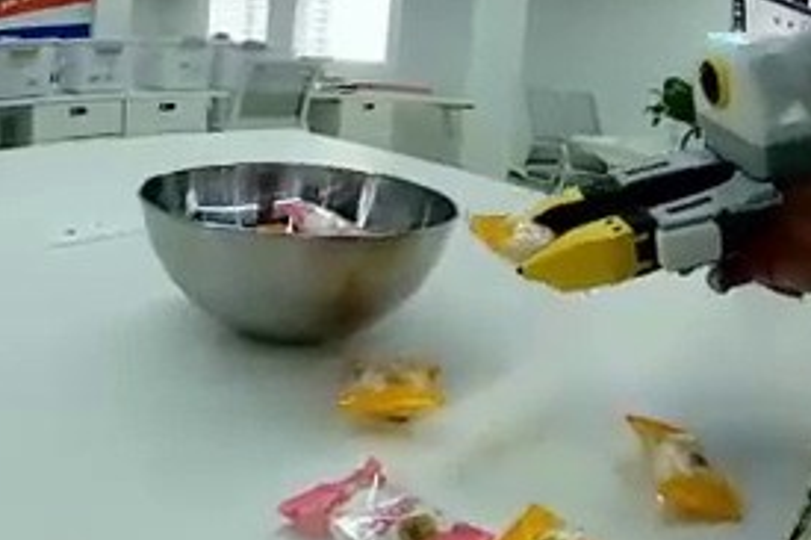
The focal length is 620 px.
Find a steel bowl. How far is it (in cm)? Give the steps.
Pixel: (272, 284)
Endpoints: (157, 252), (440, 252)
Apparent size = 440 - 157 = 283 px
True size: about 15.6 cm
Depth = focal length * true size / apparent size = 620 * 15.6 / 283 = 34.2 cm
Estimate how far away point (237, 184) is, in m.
0.442
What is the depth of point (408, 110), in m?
3.829
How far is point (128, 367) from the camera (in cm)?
34.0
